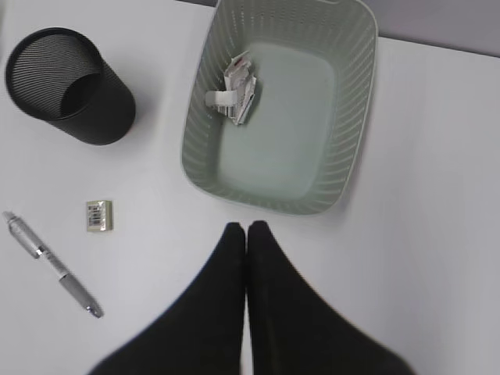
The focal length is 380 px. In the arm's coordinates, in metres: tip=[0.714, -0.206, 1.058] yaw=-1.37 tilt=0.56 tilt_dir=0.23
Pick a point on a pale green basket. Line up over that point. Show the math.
Pale green basket: pixel (287, 162)
Spot straight below the gripper: (247, 234)
Gap right in the picture ≈ 0.042 m
Gap up in the picture ≈ 0.074 m
Picture right, in the arm's axes = (cos(yaw), sin(yaw)) = (cos(-1.37), sin(-1.37)) = (0.199, -0.980)
Picture up, in the arm's axes = (-sin(yaw), cos(yaw)) = (0.980, 0.199)
Move = gap right * picture right + gap up * picture up = 0.042 * (0.199, -0.980) + 0.074 * (0.980, 0.199) = (0.081, -0.026) m
Goal = tip + move = (0.714, -0.206) + (0.081, -0.026) = (0.795, -0.232) m
Distance to move = sqrt(0.081^2 + (-0.026)^2) = 0.085 m
Lined up already (within 0.02 m)? 0.085 >= 0.02, so no
